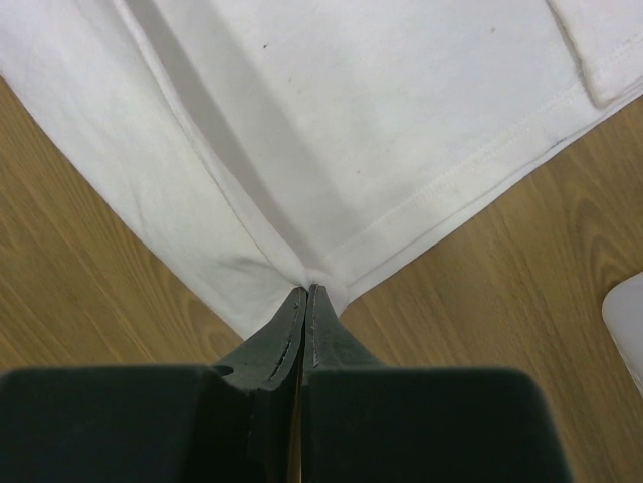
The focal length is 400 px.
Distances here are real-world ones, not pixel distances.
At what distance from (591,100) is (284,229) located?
0.16m

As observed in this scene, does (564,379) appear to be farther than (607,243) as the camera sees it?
Yes

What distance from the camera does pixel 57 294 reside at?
0.24 meters

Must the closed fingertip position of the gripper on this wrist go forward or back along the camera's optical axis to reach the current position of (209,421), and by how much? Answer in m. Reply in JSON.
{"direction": "back", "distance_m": 0.115}

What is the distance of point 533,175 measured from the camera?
20.1 cm

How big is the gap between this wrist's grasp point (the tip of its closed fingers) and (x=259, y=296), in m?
0.08

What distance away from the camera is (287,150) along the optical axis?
0.20 meters

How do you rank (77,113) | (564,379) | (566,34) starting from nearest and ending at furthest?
(566,34)
(77,113)
(564,379)

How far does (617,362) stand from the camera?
229 mm

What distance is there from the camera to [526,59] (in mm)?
184

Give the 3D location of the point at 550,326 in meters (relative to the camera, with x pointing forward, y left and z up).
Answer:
(0.224, -0.129, -0.047)

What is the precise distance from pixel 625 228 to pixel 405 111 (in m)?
0.13

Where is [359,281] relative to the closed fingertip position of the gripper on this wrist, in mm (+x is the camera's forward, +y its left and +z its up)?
(73, -25, -1)

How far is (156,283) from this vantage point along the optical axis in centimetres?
23.0

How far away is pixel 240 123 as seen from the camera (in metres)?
0.20

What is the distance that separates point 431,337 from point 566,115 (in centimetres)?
13.5

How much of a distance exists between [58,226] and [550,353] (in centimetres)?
29.2

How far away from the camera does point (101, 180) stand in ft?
0.70

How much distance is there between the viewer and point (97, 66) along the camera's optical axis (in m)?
0.19

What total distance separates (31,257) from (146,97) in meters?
0.12

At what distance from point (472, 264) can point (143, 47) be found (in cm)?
20.1

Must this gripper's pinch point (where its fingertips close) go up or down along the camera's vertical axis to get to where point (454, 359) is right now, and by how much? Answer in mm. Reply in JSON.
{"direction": "down", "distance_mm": 49}

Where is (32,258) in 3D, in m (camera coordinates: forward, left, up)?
(0.230, 0.170, -0.008)

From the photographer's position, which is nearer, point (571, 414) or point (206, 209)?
point (206, 209)

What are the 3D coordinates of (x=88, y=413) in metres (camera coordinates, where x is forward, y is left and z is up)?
(0.032, 0.019, -0.014)

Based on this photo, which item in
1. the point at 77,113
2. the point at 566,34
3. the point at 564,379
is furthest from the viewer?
the point at 564,379

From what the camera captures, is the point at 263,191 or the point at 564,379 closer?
the point at 263,191
